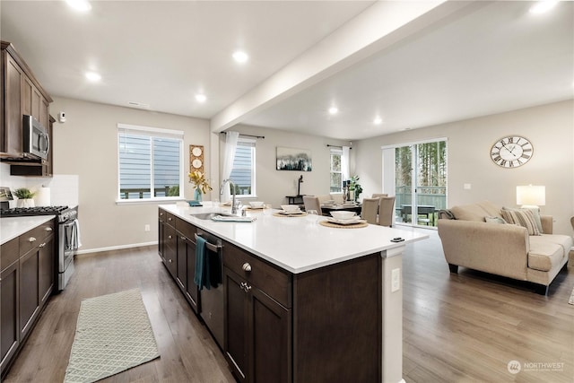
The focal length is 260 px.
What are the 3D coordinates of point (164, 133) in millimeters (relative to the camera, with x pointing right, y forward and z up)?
(-2448, 5160, 1166)

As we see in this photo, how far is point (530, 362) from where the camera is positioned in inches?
67.4

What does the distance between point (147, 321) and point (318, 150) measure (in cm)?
623

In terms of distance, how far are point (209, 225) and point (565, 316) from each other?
3200 mm

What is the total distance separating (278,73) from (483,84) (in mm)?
2989

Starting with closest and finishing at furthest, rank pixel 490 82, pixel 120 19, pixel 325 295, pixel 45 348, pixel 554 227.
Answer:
pixel 325 295
pixel 45 348
pixel 120 19
pixel 490 82
pixel 554 227

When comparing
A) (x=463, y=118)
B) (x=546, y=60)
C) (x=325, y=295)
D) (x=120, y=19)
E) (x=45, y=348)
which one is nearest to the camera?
(x=325, y=295)

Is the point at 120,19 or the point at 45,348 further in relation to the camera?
the point at 120,19

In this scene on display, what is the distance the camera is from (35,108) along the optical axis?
9.81 ft

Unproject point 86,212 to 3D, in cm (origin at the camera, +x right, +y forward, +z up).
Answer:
(-345, 444, -36)

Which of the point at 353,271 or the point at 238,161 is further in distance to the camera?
the point at 238,161

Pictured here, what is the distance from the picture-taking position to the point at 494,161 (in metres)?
5.38

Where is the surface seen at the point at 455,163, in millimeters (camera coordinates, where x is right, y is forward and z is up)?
(3918, 6012, 648)

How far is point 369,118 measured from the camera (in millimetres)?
5664

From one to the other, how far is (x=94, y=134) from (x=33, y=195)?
5.27 feet

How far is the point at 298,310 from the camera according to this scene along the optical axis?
1.05 m

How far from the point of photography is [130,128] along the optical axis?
15.8 ft

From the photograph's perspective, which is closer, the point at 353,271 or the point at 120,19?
the point at 353,271

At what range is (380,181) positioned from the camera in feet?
25.0

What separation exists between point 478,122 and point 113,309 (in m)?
7.09

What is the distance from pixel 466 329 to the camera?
6.84 feet

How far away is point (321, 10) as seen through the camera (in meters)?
2.18

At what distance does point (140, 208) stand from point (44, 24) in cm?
321
